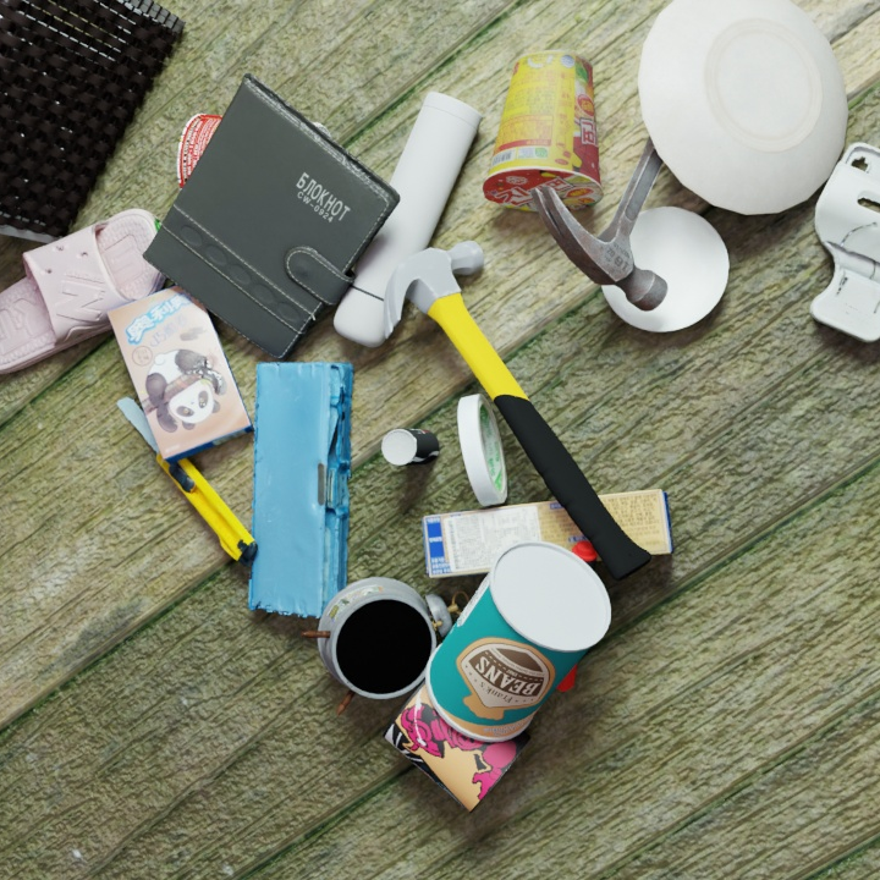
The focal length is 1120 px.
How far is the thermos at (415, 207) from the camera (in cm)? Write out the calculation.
Opposite edges: (457, 99), (354, 341)
Physical size across the line of sight ≈ 23.2 cm
Size in pixels = sqrt((457 - 354)^2 + (341 - 99)^2) = 263 px
Distance = focal length * physical size / size in pixels = 1120 * 23.2 / 263 = 98.8 cm
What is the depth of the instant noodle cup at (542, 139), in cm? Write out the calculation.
Opposite edges: (529, 53), (529, 209)
Physical size across the line of sight ≈ 13.0 cm
Size in pixels = 209 - 53 = 156 px
Distance = focal length * physical size / size in pixels = 1120 * 13.0 / 156 = 93.3 cm
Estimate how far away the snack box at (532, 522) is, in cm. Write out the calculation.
Opposite edges: (424, 546), (670, 520)
Physical size across the line of sight ≈ 21.0 cm
Size in pixels = sqrt((670 - 424)^2 + (546 - 520)^2) = 247 px
Distance = focal length * physical size / size in pixels = 1120 * 21.0 / 247 = 95.2 cm
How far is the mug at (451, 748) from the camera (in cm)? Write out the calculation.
Opposite edges: (408, 699), (501, 778)
Physical size across the line of sight ≈ 10.5 cm
Size in pixels = sqrt((501 - 408)^2 + (778 - 699)^2) = 122 px
Distance = focal length * physical size / size in pixels = 1120 * 10.5 / 122 = 96.4 cm
